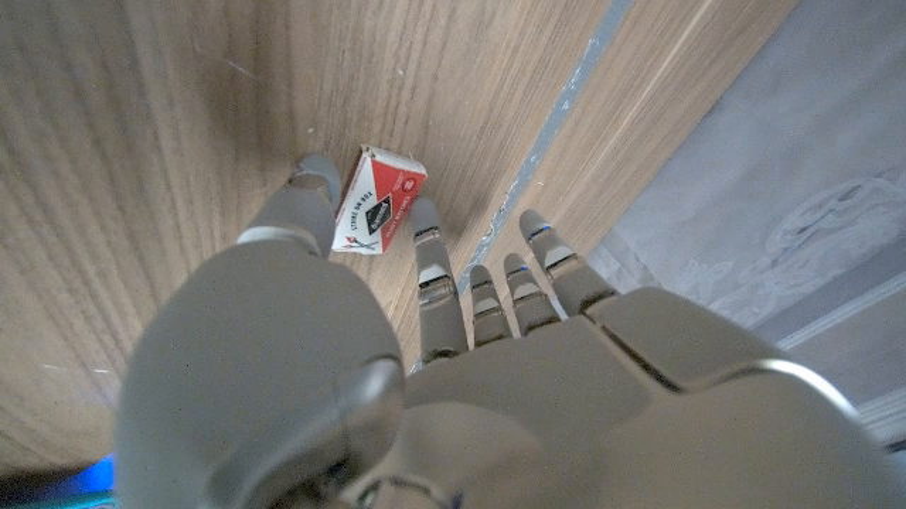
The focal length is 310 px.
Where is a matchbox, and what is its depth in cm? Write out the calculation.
Position in the image: (378, 201)
Edge pixels: (360, 253), (395, 155)
Size in the image = √((395 - 360)² + (253 - 155)²) = 104 px
Real size ≈ 5.5 cm
Depth = focal length · real size / size in the image = 310 · 5.5 / 104 = 16.4 cm
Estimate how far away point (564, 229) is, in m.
0.357
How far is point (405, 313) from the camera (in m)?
0.283
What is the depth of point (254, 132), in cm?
12.0
